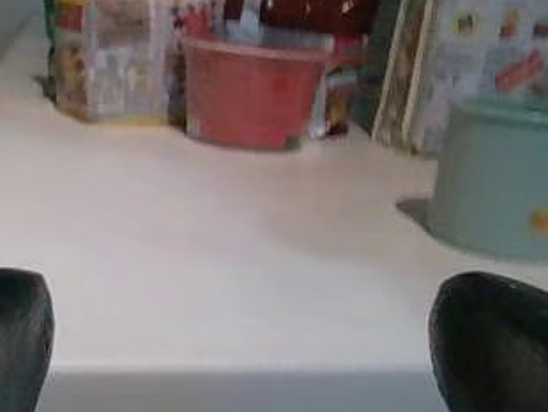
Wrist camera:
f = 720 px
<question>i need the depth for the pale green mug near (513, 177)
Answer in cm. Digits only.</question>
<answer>39.6</answer>
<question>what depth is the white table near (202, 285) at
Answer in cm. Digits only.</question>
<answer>31.7</answer>
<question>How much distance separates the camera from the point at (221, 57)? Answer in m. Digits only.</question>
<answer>0.569</answer>
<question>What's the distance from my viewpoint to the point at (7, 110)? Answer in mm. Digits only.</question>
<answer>625</answer>
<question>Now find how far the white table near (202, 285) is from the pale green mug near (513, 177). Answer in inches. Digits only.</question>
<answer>7.2</answer>
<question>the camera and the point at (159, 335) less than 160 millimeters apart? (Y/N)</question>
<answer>N.</answer>
